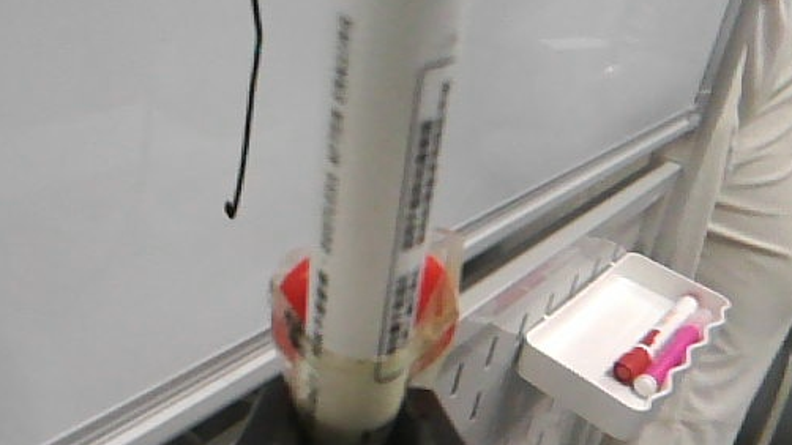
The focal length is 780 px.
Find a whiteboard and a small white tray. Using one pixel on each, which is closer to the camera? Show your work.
Whiteboard: at (49, 41), depth ≈ 15.8 cm
Small white tray: at (575, 346), depth ≈ 52.4 cm
Comparison: 15.8 < 52.4
Answer: whiteboard
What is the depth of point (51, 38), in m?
0.157
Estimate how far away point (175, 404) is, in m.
0.232
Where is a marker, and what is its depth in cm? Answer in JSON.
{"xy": [635, 362], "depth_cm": 51.7}
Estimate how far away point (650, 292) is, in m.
0.620
